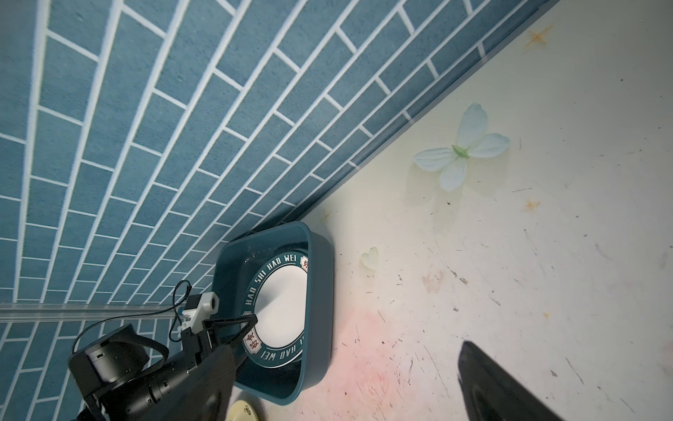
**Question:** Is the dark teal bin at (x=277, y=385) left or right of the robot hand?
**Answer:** left

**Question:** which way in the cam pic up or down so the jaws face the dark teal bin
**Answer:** down

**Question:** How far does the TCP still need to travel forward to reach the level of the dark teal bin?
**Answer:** 15.8 centimetres

